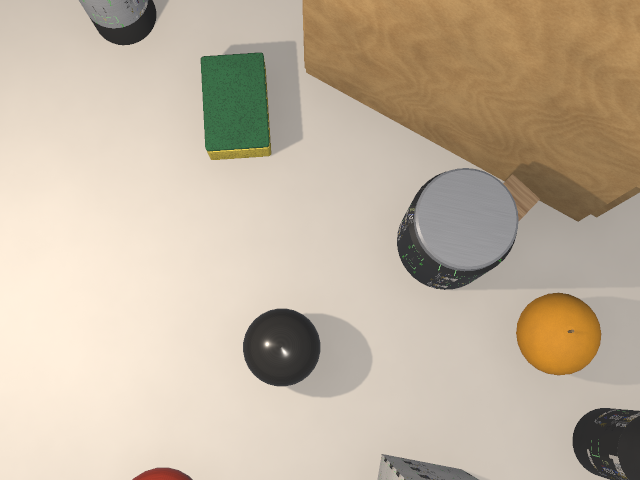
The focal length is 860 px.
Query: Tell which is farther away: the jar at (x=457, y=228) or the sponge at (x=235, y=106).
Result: the sponge
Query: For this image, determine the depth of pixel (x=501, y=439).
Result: 76.0 cm
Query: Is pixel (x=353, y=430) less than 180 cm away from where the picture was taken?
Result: yes
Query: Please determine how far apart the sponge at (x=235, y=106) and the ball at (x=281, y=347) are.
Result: 22.2 cm
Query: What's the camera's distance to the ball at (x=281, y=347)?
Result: 70.5 cm
